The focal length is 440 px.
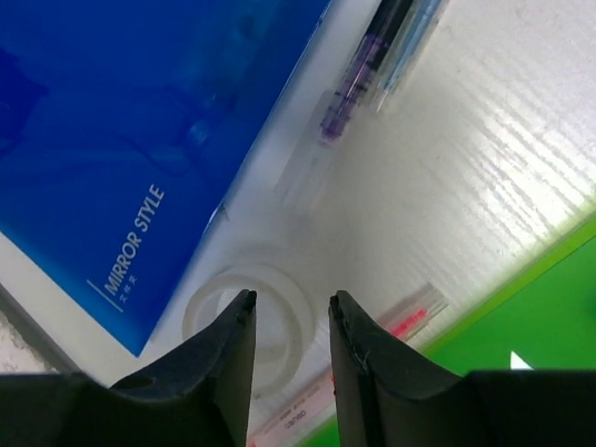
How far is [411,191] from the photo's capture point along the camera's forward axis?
0.156 metres

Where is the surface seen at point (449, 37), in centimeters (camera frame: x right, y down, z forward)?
(5.0, -6.2, 14.5)

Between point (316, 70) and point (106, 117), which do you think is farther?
point (106, 117)

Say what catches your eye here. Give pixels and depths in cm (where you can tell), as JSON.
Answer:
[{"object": "white tape ring", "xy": [208, 297]}, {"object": "clear red-marked pen", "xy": [413, 321]}, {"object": "purple-tipped pen", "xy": [358, 89], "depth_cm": 15.4}]

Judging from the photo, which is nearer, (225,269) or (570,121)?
(570,121)

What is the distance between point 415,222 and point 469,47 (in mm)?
61

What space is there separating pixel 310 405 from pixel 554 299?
0.332ft

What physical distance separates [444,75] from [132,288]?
5.75 inches

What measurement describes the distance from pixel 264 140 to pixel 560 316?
12.2 cm

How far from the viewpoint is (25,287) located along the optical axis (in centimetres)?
21.4

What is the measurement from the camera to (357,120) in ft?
0.514

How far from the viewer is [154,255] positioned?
0.177 m

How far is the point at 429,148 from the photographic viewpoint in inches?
5.99

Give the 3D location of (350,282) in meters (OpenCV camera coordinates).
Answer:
(0.020, 0.023, 0.167)

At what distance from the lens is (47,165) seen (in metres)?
0.194

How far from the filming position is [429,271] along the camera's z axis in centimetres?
15.9

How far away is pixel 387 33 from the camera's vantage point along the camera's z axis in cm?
14.7
